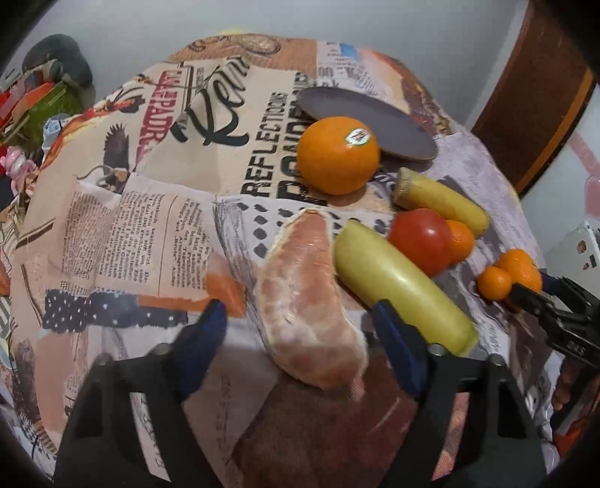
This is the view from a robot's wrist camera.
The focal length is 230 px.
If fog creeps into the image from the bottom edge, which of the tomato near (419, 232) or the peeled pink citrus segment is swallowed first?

the peeled pink citrus segment

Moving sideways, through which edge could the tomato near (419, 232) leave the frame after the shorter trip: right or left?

right

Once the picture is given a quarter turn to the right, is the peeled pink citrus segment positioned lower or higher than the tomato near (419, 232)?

higher

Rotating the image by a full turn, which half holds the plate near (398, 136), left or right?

right

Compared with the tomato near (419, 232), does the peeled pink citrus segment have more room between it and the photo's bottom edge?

no

